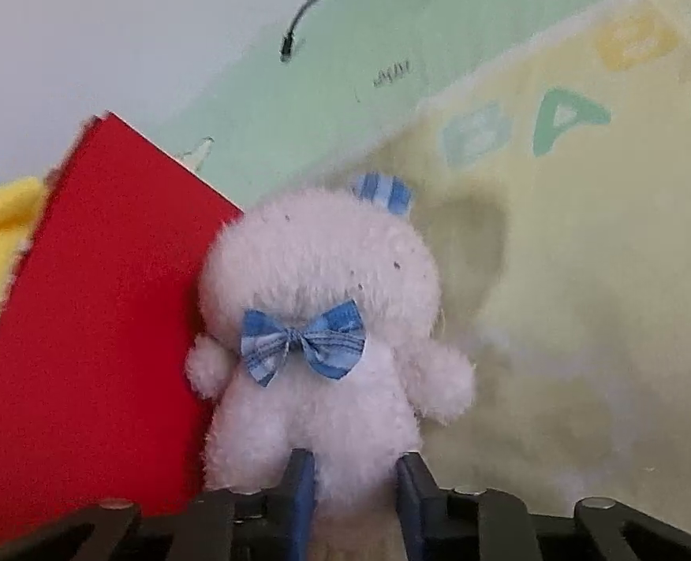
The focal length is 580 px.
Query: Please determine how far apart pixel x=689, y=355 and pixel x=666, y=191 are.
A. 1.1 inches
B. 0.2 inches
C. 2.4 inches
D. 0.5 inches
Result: C
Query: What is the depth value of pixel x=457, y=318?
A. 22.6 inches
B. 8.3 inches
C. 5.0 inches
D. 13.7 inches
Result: B
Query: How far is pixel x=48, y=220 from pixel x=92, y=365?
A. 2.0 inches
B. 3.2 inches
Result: A
